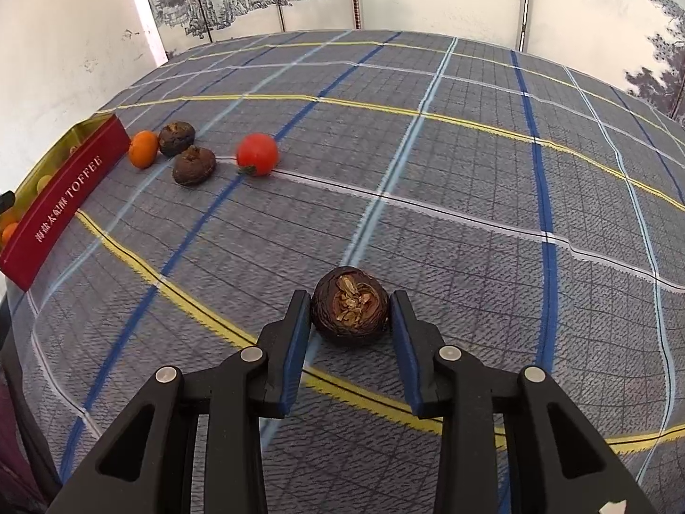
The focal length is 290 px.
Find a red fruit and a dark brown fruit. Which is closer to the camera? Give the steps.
Red fruit: pixel (257, 153), depth ≈ 18.5 cm
Dark brown fruit: pixel (351, 311), depth ≈ 10.2 cm
Depths: 10.2 < 18.5
Answer: dark brown fruit
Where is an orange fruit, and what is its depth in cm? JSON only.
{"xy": [143, 149], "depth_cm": 21.9}
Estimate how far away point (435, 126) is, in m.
0.22
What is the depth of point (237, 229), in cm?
16.9
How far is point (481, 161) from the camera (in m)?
0.19
